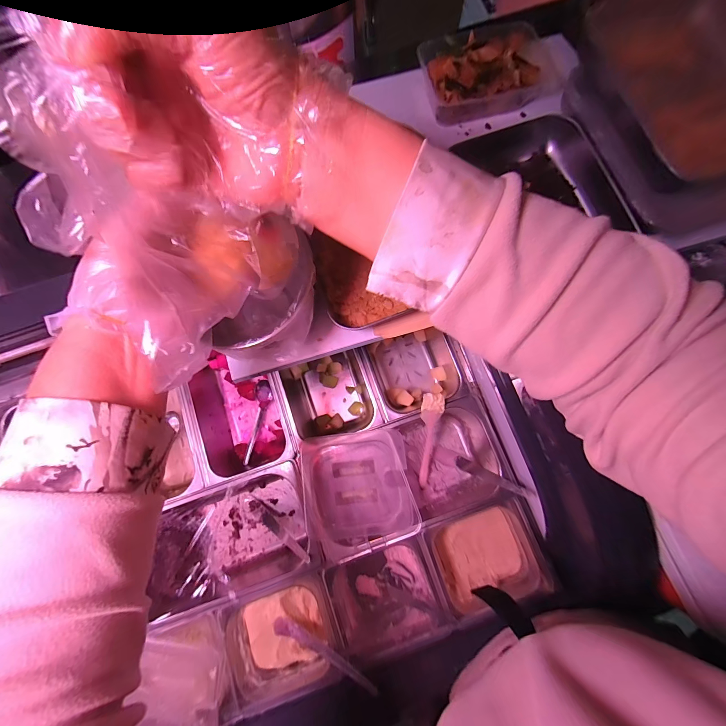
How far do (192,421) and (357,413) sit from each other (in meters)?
0.304

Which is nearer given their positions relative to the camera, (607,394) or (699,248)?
(607,394)

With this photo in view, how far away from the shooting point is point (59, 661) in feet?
0.477

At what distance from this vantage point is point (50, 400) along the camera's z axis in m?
0.176

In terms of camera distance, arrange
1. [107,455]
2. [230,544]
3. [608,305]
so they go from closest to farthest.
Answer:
[608,305]
[107,455]
[230,544]

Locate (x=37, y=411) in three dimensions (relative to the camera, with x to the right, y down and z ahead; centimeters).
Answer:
(-17.9, 2.7, 17.5)

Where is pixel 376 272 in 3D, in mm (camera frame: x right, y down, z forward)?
(8, -54, 185)

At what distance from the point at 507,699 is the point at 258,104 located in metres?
0.398

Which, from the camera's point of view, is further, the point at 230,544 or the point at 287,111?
the point at 230,544

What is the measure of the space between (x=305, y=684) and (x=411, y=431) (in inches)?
17.04

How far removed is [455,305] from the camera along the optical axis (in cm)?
18.1

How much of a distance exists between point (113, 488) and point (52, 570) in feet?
0.130

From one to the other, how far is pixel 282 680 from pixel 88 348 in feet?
1.980

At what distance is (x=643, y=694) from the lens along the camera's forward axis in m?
0.183

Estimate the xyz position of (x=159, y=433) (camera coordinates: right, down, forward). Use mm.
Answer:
(-137, 48, 214)

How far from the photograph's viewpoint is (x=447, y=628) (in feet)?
1.607

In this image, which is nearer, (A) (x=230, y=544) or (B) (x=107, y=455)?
(B) (x=107, y=455)

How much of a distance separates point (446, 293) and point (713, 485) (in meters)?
0.146

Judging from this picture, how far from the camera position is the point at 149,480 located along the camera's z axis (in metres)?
0.201

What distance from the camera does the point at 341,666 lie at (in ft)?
1.574

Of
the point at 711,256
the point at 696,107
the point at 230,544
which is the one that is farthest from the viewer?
the point at 230,544

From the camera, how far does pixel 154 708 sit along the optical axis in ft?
1.552

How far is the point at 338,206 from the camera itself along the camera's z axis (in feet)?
0.569
